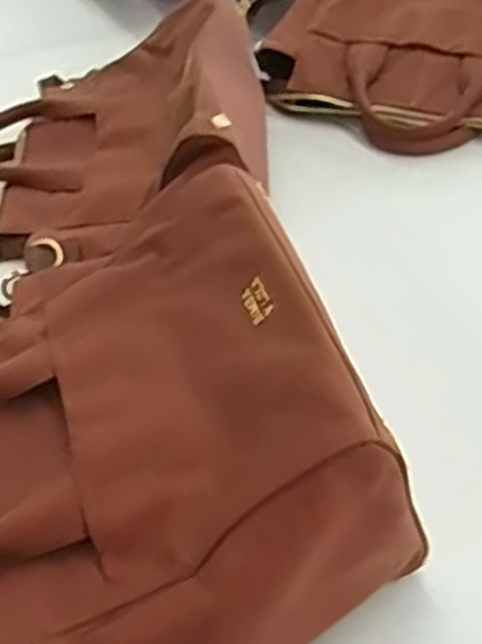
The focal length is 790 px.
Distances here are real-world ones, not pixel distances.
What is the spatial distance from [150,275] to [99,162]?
8.71 inches

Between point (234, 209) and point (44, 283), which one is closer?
point (234, 209)

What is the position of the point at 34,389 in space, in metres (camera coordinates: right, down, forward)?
(-0.110, 0.036, 0.423)

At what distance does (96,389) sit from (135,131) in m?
0.312

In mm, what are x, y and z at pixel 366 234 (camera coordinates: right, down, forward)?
(92, -63, 576)

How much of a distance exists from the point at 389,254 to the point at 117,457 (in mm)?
279

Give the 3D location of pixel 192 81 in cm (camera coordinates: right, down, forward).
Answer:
(-3.4, -17.0, 57.3)

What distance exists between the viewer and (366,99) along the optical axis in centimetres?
67.2

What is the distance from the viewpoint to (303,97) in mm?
700

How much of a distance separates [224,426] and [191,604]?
0.254 ft

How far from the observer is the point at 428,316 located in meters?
0.545

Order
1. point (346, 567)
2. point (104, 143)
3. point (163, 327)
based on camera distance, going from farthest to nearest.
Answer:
1. point (104, 143)
2. point (163, 327)
3. point (346, 567)

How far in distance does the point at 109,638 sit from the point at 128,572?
1.12 inches

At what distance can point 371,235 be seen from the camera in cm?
57.4

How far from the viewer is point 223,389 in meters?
0.361

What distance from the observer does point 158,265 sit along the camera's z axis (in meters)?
0.443

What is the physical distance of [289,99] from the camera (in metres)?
0.702

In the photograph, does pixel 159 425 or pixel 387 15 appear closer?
pixel 159 425

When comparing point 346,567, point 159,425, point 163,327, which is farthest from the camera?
point 163,327

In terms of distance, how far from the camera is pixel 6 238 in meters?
0.592

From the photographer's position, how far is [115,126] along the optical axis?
2.184 feet

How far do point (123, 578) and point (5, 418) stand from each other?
5.44 inches

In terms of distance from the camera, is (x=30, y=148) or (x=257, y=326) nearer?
(x=257, y=326)
